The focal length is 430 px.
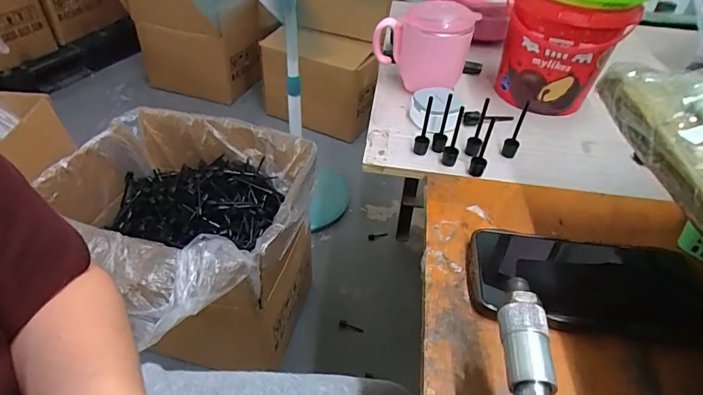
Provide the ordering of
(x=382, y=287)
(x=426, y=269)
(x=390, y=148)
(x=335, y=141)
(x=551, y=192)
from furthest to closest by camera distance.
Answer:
(x=335, y=141) > (x=382, y=287) > (x=390, y=148) > (x=551, y=192) > (x=426, y=269)

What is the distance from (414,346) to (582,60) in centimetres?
81.7

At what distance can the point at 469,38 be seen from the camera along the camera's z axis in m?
0.491

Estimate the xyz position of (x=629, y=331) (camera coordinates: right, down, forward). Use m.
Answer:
(0.190, 0.092, 0.294)

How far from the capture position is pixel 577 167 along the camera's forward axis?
0.450 m

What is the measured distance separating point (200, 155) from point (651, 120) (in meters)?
0.926

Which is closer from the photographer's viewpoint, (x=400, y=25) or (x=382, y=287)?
(x=400, y=25)

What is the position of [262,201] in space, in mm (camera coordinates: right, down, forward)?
(-187, 9, 910)

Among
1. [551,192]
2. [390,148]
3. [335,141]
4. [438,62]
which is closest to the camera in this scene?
[551,192]

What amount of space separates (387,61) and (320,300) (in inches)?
30.21

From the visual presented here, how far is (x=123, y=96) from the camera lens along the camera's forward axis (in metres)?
1.897

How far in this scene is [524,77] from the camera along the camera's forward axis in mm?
494

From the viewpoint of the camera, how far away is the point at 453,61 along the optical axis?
53.0cm

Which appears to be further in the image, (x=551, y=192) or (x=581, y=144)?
(x=581, y=144)

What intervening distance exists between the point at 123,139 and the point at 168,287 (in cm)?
46.7

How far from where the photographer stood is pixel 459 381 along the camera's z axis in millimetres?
268

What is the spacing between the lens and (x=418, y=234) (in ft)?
4.252

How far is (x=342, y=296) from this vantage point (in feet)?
3.725

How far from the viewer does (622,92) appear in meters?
0.286

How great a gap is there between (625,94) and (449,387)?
221 mm

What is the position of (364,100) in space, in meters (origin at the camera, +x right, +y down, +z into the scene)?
(0.047, -0.344, 1.530)

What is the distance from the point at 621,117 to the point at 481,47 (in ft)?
1.319

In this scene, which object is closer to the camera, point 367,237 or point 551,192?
point 551,192
